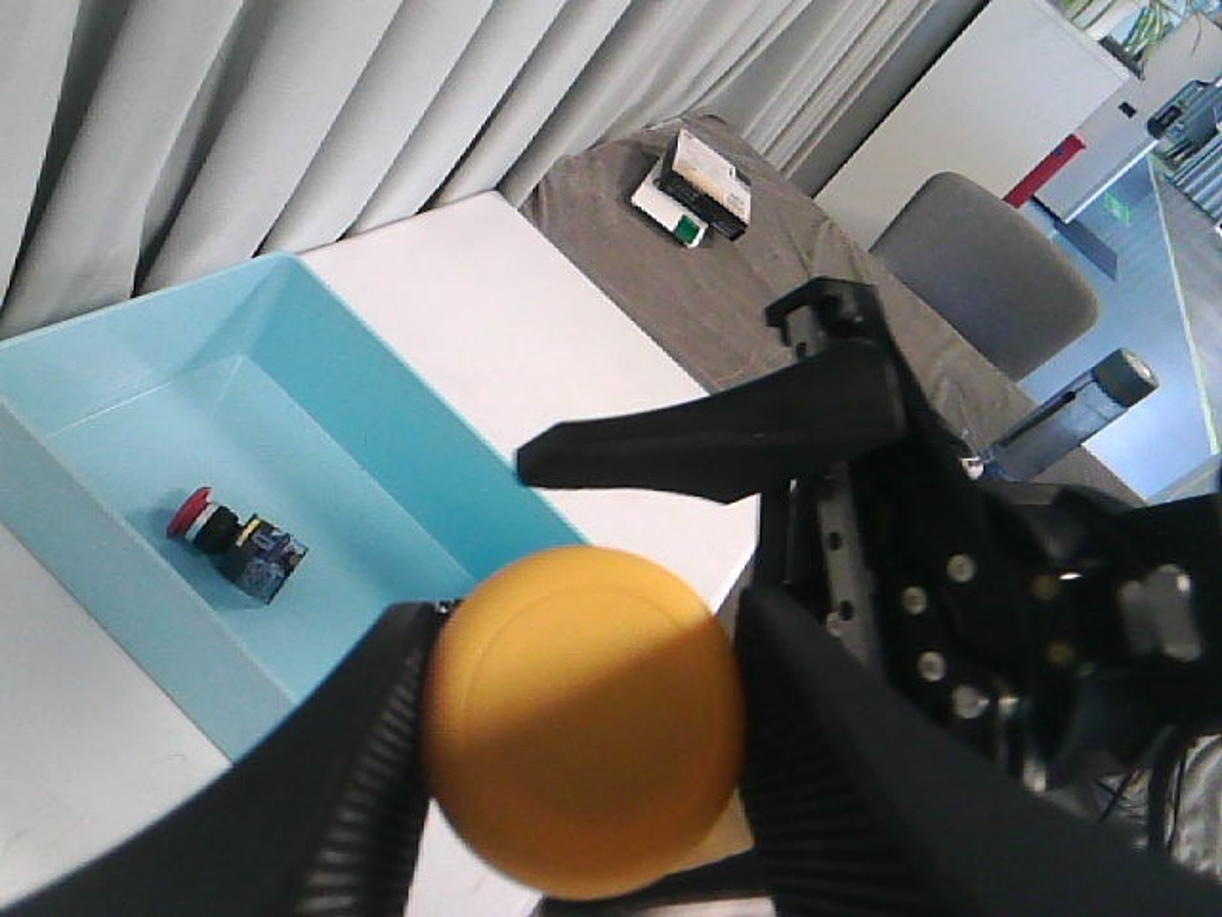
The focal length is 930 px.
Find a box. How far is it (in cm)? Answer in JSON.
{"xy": [239, 381], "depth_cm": 68.7}
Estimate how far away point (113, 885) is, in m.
0.065
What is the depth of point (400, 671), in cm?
9.7
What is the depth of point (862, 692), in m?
0.090
